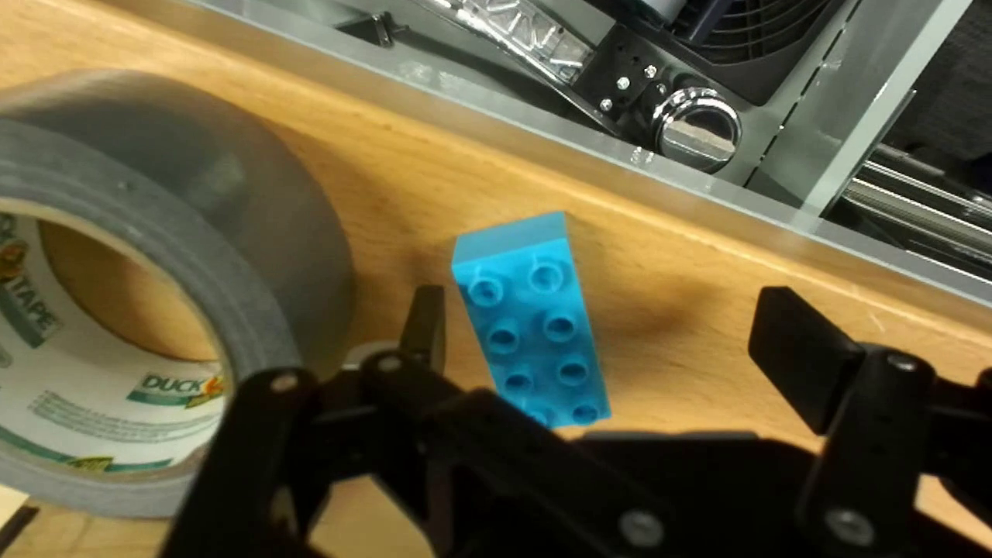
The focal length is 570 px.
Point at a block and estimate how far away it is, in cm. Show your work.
Position in the image: (535, 326)
Opposite edges: (477, 340), (586, 314)
Apparent size = √((586 − 477)² + (340 − 314)²) = 112 px
Real size ≈ 3.1 cm
Distance from the camera = focal length × real size ÷ apparent size = 570 × 3.1 ÷ 112 = 15.8 cm
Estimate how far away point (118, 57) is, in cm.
14.8
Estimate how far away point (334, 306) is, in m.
0.156
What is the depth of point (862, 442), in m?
0.087
